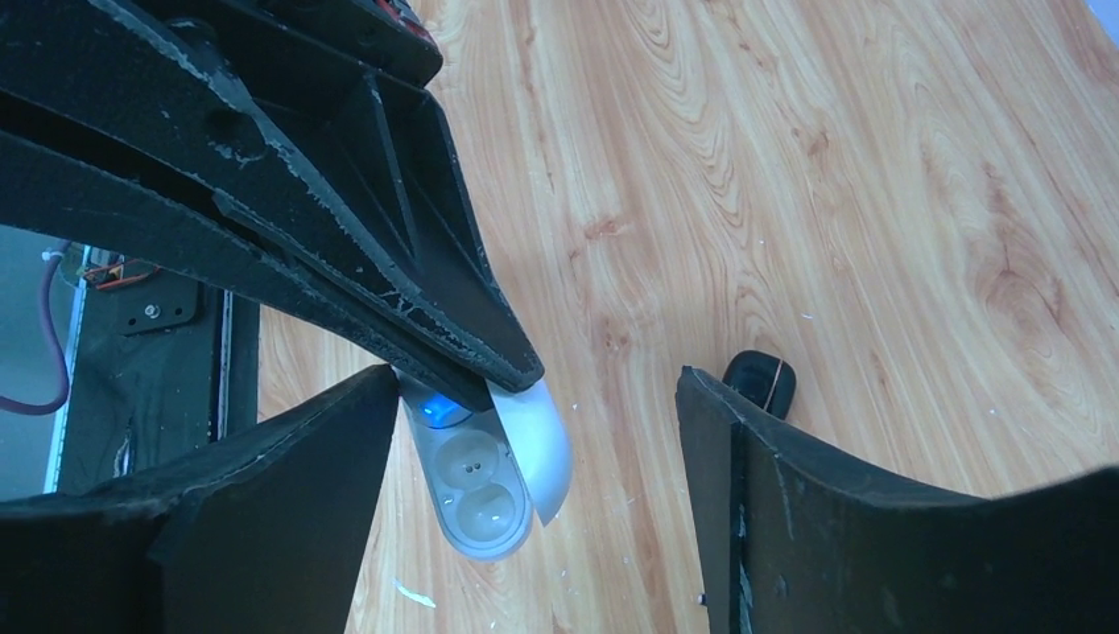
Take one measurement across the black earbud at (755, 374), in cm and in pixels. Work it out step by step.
Physical span ≈ 4.5 cm
Edge pixels: (731, 360), (793, 397)
Span in the image = √((793 - 731)² + (397 - 360)²) = 72 px
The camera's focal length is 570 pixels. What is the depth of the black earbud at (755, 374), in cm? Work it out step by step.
Distance from the camera = focal length × physical span / span in the image = 570 × 4.5 / 72 = 35.6 cm
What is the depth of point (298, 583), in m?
0.094
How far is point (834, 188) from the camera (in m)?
0.429
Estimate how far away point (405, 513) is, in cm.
38.5
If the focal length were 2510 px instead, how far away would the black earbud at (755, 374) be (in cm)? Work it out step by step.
Distance from the camera = focal length × physical span / span in the image = 2510 × 4.5 / 72 = 156.9 cm
